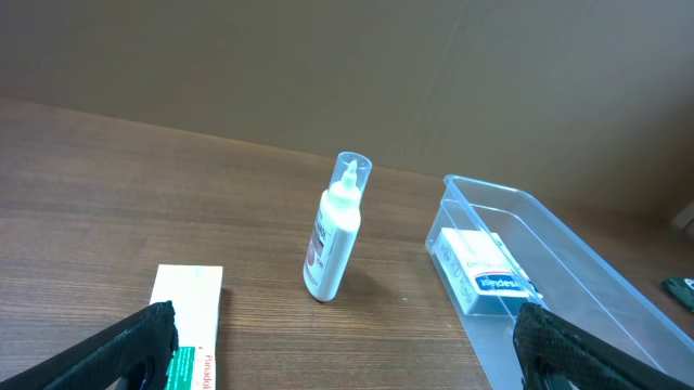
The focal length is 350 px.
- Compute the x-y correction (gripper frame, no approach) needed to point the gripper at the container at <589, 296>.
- right 9.7 in, down 6.9 in
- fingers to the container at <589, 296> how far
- around 14.3 in
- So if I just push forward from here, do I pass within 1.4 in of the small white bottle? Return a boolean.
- false
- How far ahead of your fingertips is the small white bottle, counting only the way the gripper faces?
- around 7.1 in
